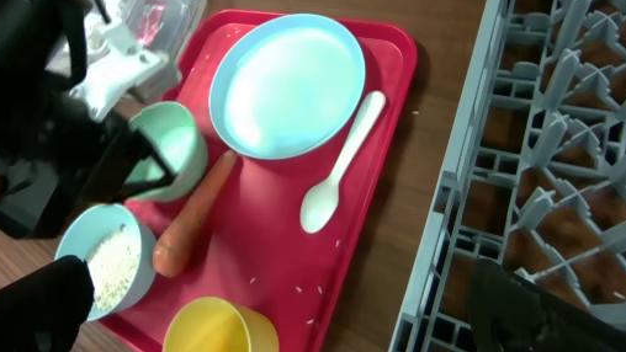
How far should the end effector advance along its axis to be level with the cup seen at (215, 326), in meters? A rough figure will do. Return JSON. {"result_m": 0.17}
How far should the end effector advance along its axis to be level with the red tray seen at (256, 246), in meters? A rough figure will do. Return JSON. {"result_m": 0.24}
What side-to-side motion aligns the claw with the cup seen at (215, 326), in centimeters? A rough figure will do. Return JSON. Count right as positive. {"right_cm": -5}
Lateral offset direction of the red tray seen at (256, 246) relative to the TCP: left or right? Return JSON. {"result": "left"}
